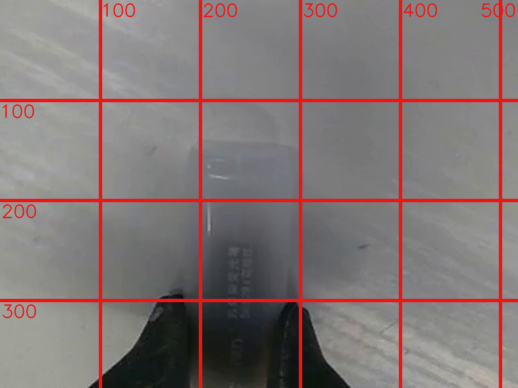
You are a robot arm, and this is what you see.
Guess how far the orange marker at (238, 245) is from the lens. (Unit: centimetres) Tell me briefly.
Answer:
About 13.8 cm from the camera.
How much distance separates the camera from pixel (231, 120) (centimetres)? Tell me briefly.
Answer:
Estimated at 13.4 cm.
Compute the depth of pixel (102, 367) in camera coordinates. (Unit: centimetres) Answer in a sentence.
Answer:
The depth is 15.1 cm.
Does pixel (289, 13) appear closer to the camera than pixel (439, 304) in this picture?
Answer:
Yes.
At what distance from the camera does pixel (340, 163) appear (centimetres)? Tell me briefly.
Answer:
Approximately 13.7 cm.
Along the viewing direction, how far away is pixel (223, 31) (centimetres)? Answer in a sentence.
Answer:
I'd estimate 12.9 cm.
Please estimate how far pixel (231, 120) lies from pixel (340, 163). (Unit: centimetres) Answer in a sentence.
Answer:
That's roughly 2.6 cm.
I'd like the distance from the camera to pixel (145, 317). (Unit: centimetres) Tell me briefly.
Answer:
Somewhere near 14.7 cm.
